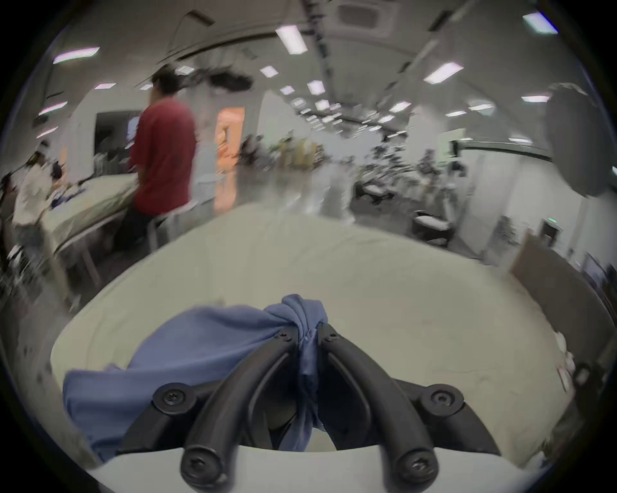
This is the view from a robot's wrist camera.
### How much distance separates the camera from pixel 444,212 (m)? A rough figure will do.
2.2

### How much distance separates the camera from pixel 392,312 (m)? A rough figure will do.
0.4

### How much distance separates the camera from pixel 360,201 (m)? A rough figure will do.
3.8

